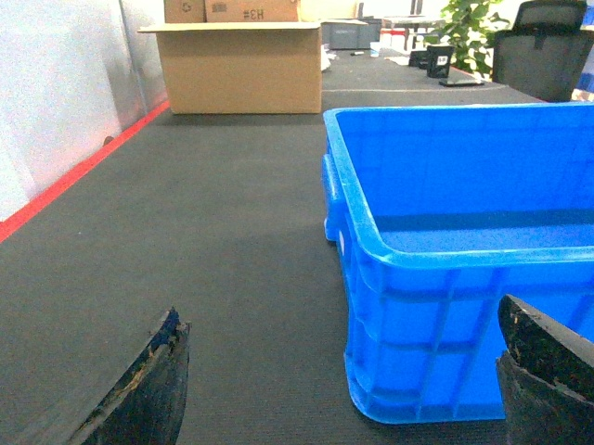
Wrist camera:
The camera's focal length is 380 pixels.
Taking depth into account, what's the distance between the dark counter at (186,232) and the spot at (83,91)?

53.8 centimetres

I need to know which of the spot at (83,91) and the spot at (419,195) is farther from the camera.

the spot at (83,91)

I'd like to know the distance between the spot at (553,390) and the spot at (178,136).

96.6 centimetres

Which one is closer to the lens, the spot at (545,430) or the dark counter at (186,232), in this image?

the spot at (545,430)

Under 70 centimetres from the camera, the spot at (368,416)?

yes

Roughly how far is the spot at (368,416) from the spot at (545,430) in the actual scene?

23.2 centimetres

